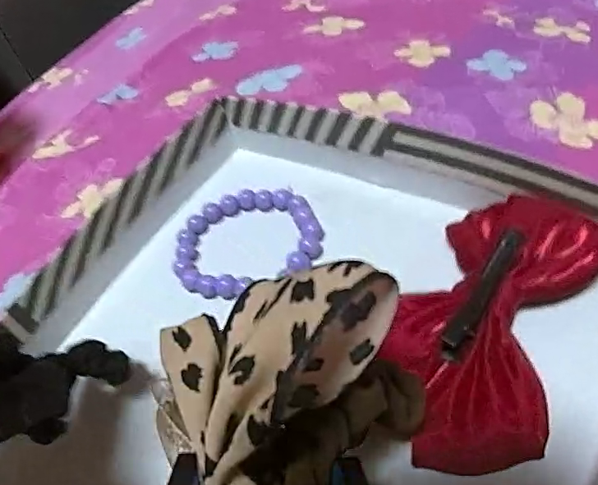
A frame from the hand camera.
Which one is farther, camera-wise: pixel 3,418 or pixel 292,76?
Options: pixel 3,418 | pixel 292,76
Answer:
pixel 292,76
how far away is pixel 126,304 from the camera in this shot
Options: 11 cm | 2 cm | 22 cm | 5 cm
Answer:
22 cm
Which is closer: pixel 117,79, pixel 558,265?
Options: pixel 117,79 | pixel 558,265
Answer:
pixel 558,265
how far is it pixel 558,265 to pixel 140,317
Options: 37 cm | 4 cm | 17 cm | 8 cm
Answer:
17 cm
quick q: pixel 421,194 under 14 cm from the cam?
Options: No | Yes
Answer:
No
